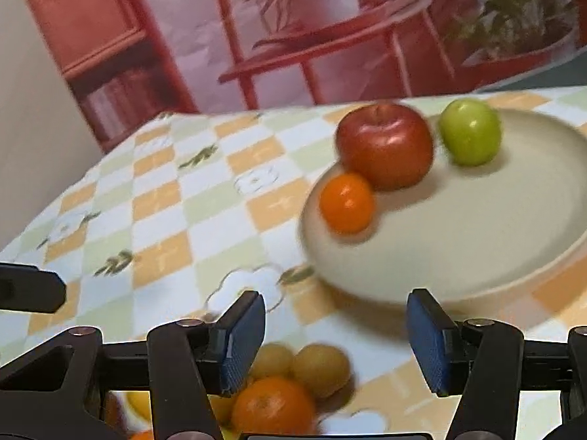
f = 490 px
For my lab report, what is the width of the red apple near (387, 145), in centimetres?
6.4

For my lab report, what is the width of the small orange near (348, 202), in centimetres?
3.7

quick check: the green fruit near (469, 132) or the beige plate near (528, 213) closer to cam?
beige plate

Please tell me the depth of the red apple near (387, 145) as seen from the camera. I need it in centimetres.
31.4

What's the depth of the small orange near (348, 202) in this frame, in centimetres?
30.8

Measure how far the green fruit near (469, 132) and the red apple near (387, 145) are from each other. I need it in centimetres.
5.9

